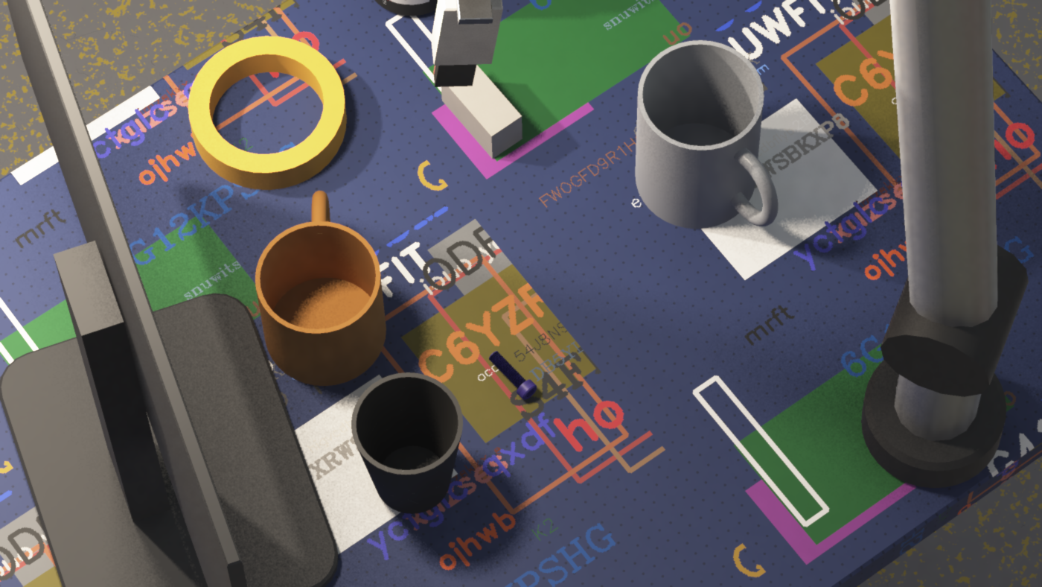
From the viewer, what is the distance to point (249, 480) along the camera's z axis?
2312mm

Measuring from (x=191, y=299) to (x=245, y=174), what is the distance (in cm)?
9.3

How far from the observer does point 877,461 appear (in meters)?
2.317

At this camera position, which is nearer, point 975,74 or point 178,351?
point 975,74

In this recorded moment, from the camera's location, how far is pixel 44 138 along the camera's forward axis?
3126 millimetres

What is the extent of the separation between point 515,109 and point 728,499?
0.300 m

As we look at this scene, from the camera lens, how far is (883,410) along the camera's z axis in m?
2.300

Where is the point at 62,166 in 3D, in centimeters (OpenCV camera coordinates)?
(-28.3, -7.8, 225.4)

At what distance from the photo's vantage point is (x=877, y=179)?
2413mm

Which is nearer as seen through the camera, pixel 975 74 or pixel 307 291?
pixel 975 74

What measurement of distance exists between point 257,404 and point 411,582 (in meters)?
0.155

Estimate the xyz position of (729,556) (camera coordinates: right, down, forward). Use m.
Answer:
(0.131, 0.165, 2.295)

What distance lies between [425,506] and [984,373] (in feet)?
1.228

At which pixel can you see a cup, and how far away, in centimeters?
[408,439], 232.1 centimeters

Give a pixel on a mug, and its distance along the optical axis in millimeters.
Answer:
[321,300], 2374 millimeters

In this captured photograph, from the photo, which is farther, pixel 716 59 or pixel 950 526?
pixel 950 526

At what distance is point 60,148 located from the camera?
2.182 meters

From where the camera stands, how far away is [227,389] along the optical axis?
2340 millimetres

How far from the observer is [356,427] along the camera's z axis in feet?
7.362
